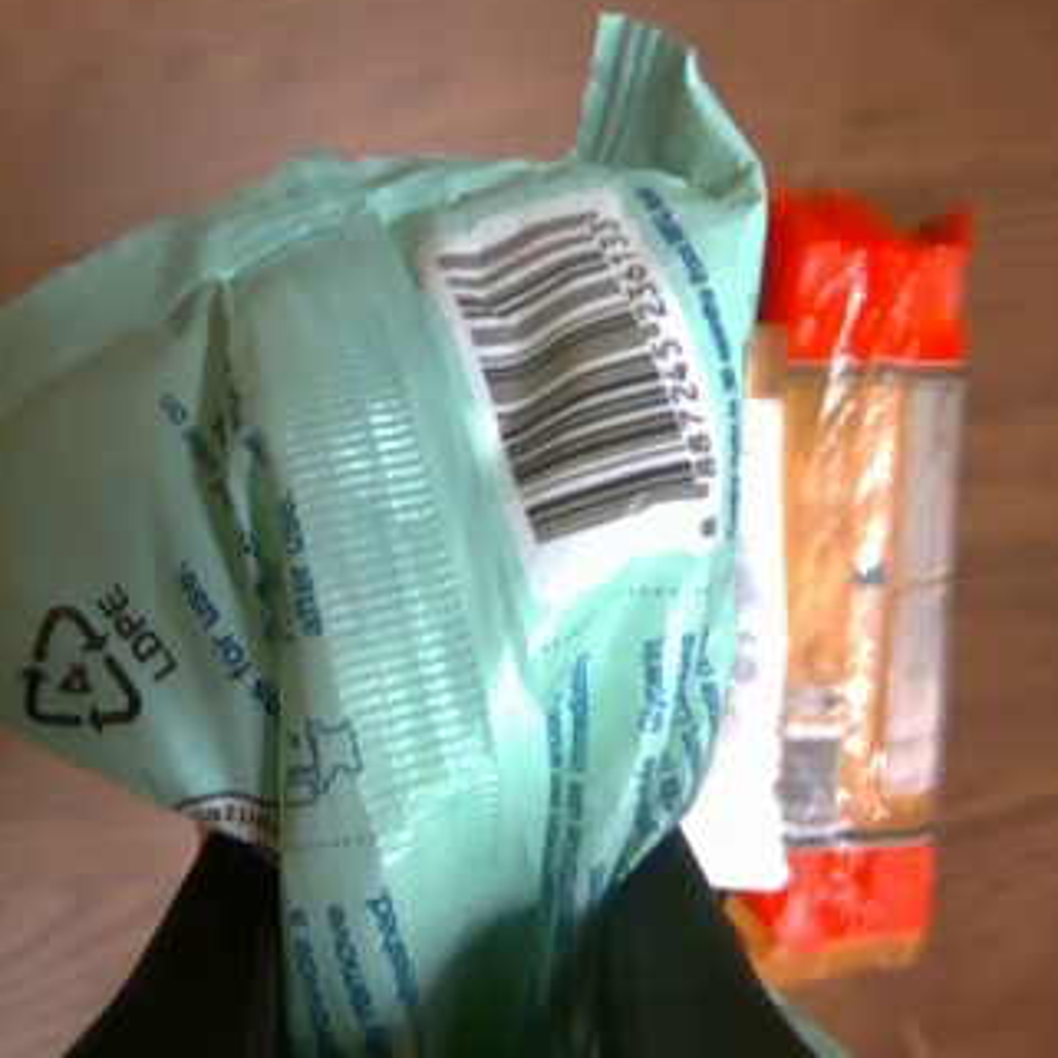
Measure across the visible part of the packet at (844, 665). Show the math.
Physical size ≈ 30.2 cm
Endpoints: (830, 973), (865, 205)
Size in the image = √((865 - 830)² + (973 - 205)²) = 769 px
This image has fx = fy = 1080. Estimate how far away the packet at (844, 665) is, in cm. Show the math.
Distance = focal length × physical size / size in the image = 1080 × 30.2 / 769 = 42.4 cm
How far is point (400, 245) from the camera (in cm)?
7.7
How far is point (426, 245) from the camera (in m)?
0.077
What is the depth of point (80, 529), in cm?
7.7
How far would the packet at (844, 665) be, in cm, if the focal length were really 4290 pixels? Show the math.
Distance = focal length × physical size / size in the image = 4290 × 30.2 / 769 = 168.5 cm
